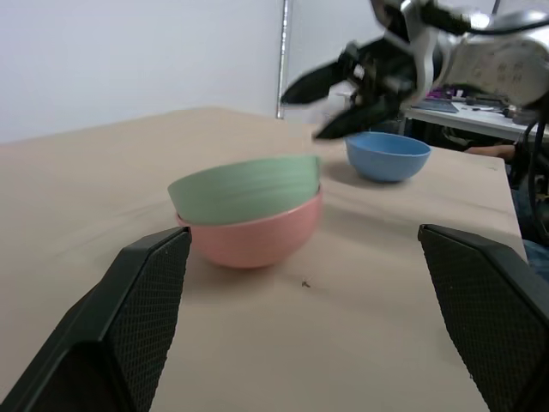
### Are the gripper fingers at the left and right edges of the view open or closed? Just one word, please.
Open

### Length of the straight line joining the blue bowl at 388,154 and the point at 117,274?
approx 44.7 cm

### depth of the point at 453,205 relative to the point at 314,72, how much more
It's 14.8 cm deeper.

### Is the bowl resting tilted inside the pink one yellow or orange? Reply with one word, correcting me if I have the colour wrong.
Green

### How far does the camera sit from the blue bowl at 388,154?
It's 46.4 cm away.

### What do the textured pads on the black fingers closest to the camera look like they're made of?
They look like they're made of black rubber or a similar rubbery plastic.

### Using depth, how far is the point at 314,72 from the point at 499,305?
Roughly 28.5 cm.

